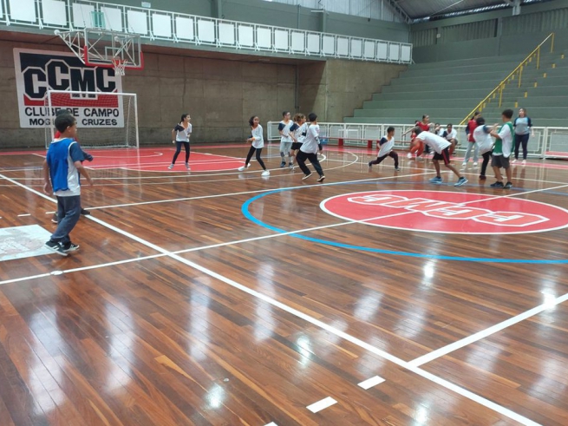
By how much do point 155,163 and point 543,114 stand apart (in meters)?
16.5

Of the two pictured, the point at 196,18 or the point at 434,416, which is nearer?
the point at 434,416

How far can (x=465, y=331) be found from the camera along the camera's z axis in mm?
3675

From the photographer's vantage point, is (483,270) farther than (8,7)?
No

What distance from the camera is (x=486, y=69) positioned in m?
26.5

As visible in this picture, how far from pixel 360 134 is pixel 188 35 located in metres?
9.34

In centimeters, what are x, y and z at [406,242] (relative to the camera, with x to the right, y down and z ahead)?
(156, 38, 624)

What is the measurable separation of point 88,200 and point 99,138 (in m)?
15.6

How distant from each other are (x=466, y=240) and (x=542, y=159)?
14104 mm

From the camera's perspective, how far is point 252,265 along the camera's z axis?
5264 millimetres

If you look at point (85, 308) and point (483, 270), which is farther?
point (483, 270)

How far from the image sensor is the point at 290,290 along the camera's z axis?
456 cm

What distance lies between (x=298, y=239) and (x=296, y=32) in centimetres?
2193

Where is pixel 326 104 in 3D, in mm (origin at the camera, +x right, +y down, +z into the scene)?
(2393, -6103, 27446)

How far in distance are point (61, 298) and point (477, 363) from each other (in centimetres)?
343

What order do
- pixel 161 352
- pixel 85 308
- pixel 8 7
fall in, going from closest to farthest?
pixel 161 352
pixel 85 308
pixel 8 7

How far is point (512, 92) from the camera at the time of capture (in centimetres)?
2381

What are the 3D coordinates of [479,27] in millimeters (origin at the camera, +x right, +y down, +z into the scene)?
(11915, -11281, 29667)

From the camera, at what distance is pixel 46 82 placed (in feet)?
70.8

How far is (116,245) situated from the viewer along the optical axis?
19.8ft

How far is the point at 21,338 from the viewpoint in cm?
354

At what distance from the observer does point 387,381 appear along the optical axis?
9.82ft

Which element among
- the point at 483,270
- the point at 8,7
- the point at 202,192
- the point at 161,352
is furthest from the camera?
the point at 8,7
